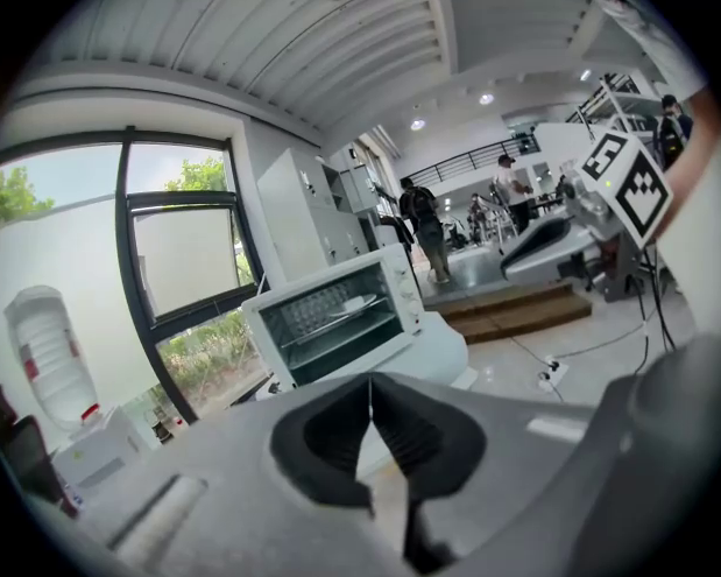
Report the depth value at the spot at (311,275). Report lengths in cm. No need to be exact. I'd estimate 38 cm.
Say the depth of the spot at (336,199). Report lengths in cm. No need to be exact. I'd say 141 cm.
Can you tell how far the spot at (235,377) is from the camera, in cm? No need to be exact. That's 106 cm.
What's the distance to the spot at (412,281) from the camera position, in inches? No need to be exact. About 18 in from the camera.
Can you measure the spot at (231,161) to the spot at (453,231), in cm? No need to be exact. Just about 588 cm.
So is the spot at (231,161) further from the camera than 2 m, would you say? No.
